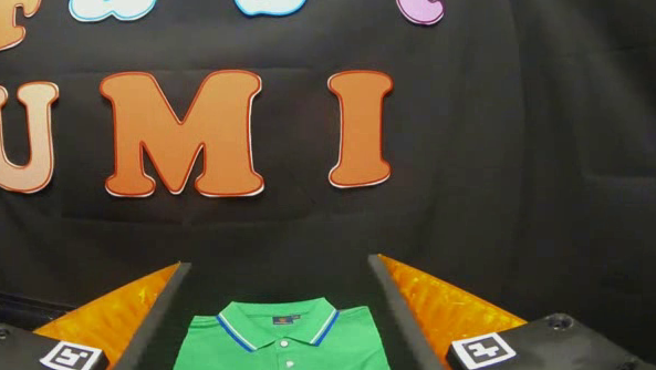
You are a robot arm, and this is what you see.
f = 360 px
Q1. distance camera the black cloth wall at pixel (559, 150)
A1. approx. 91.8 cm

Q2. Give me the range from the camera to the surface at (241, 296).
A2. approx. 85.2 cm

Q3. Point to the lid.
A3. I can't tell, because I don't see any lid.

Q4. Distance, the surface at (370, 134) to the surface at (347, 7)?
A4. approx. 36.7 cm

